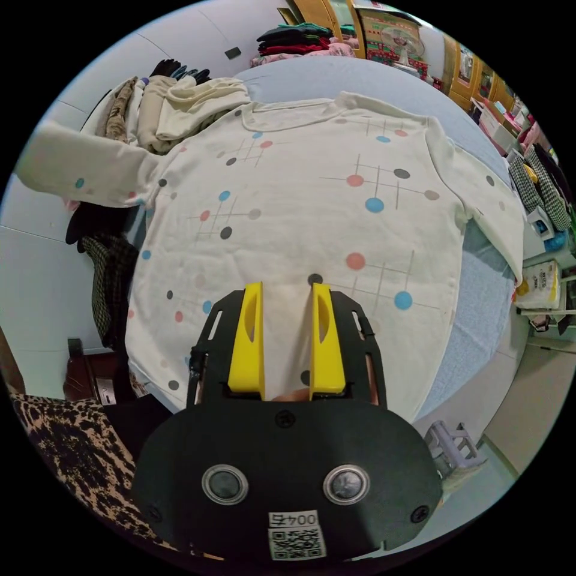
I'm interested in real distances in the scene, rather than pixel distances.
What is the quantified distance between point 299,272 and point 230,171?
0.186 m

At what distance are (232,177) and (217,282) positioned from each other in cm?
15.1

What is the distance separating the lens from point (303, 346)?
161 millimetres

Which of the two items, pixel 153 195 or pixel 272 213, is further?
pixel 153 195

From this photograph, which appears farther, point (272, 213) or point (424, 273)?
point (272, 213)

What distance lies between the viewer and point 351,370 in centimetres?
6.5

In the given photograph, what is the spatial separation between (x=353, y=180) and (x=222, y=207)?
169 millimetres

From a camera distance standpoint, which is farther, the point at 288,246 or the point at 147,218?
the point at 147,218

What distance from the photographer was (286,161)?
175 mm

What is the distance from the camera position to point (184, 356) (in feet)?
0.680

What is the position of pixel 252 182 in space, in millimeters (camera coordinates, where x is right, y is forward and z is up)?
(-46, 188, 146)

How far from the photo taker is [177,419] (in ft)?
0.135

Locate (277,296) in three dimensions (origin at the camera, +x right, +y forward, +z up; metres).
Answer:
(-0.011, 0.173, -0.002)

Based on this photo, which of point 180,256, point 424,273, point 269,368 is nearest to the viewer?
point 424,273

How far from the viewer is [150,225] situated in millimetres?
255

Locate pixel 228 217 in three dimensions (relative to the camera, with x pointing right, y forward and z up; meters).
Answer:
(-0.078, 0.197, 0.100)

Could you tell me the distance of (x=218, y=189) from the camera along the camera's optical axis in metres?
0.204

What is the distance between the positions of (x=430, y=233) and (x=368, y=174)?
9.5 centimetres

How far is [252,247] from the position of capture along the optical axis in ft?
0.612

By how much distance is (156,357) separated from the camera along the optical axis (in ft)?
0.729

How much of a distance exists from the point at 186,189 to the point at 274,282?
24.0 centimetres

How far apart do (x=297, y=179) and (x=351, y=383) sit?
20.4 cm

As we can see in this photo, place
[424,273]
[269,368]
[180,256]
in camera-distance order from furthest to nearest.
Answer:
[180,256] → [269,368] → [424,273]
